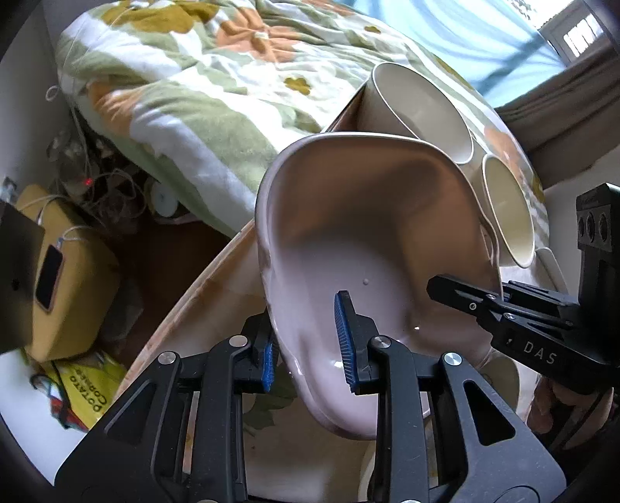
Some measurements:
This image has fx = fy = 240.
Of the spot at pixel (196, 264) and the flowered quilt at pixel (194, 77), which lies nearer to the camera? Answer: The flowered quilt at pixel (194, 77).
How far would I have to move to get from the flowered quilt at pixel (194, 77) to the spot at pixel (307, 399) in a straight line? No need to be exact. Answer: Just about 49 cm.
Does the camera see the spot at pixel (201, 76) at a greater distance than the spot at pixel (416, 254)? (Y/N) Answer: Y
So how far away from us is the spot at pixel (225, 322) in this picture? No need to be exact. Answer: Estimated at 13 cm.
